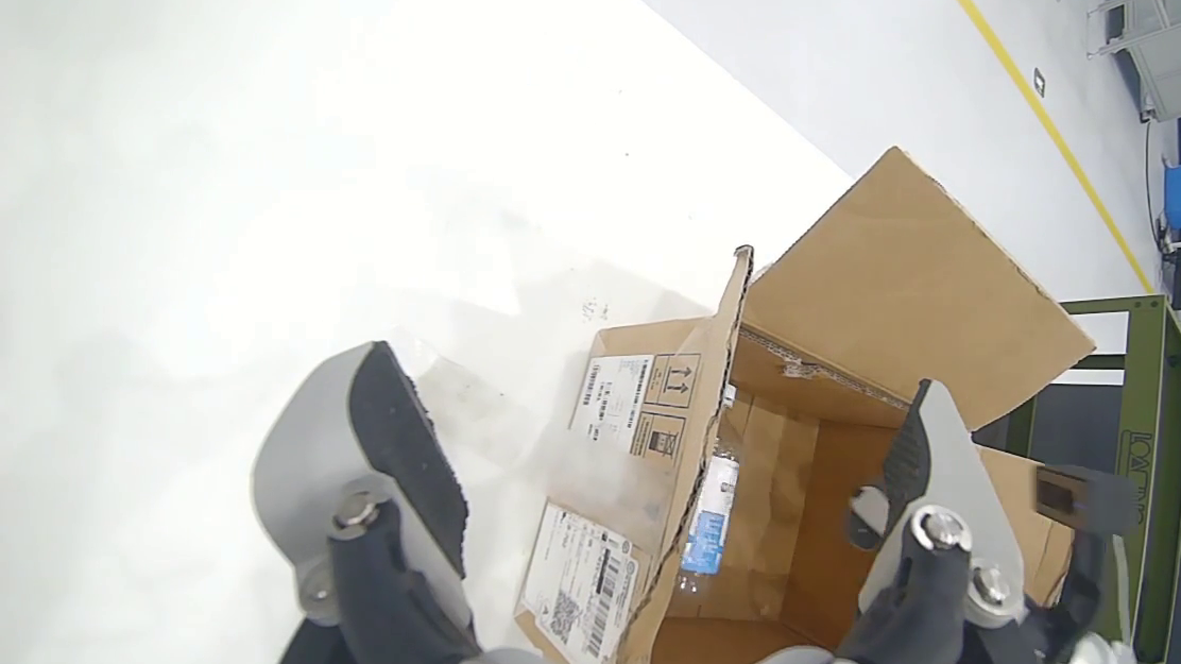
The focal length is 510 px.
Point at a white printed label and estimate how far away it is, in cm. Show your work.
Position in the image: (582, 572)
Edges: (560, 650), (598, 525)
Size in the image = √((598 - 560)² + (650 - 525)²) = 131 px
True size ≈ 8.2 cm
Distance = focal length × true size / size in the image = 510 × 8.2 / 131 = 31.9 cm
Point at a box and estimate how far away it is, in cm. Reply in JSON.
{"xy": [894, 291], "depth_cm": 30.2}
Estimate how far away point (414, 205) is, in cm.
34.7
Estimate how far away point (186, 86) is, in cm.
27.4
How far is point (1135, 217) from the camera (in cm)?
355.7
